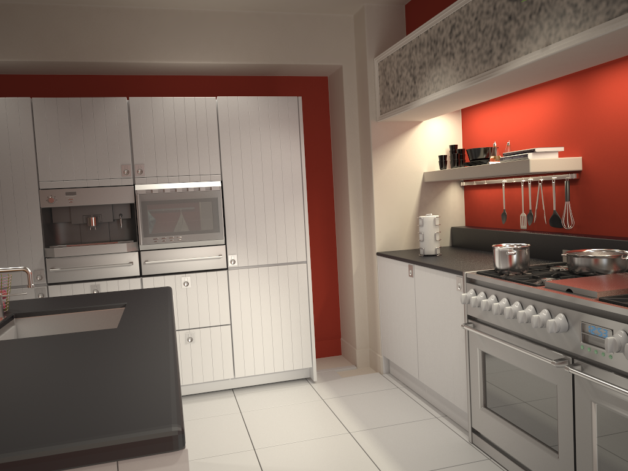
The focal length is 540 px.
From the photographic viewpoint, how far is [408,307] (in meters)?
3.94

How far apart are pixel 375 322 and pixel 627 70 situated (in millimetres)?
2596

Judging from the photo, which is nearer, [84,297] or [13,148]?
[84,297]

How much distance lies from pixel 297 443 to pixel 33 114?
282 centimetres

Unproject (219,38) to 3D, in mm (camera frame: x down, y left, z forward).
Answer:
(-1533, 746, 4312)

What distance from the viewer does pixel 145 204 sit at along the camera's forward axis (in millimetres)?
3913

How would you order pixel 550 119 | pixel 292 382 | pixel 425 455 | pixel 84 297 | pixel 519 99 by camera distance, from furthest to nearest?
pixel 292 382 → pixel 519 99 → pixel 550 119 → pixel 425 455 → pixel 84 297

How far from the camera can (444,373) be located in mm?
3475

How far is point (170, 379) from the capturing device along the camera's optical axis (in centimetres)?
144

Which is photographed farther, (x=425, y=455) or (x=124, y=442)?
(x=425, y=455)

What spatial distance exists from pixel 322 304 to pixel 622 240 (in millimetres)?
2773

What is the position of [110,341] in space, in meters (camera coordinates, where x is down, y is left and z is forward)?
(0.38, 0.71, 1.88)

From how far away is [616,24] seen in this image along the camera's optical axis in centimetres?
207

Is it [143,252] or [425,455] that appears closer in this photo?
[425,455]

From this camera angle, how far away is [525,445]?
8.83 feet

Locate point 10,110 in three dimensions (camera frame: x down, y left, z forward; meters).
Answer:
(-0.83, 2.05, 3.67)

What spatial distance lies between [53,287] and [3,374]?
2.42 meters

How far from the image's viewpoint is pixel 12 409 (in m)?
1.28

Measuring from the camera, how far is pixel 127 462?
3.66 ft

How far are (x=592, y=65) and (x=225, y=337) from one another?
2992 millimetres

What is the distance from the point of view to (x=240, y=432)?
352cm

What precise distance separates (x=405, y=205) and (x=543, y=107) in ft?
4.36

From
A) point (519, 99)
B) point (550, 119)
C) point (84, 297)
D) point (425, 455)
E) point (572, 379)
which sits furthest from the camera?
point (519, 99)
